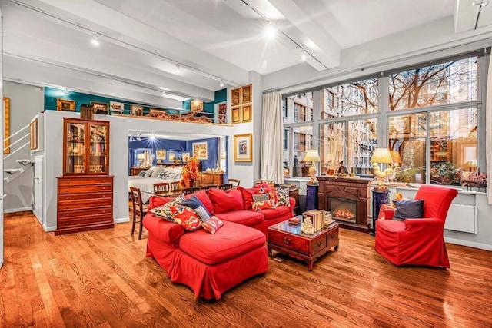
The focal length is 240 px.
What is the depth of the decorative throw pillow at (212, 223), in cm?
288.5
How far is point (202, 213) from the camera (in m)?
3.002
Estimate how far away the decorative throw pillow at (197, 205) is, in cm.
307.4
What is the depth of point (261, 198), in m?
4.277
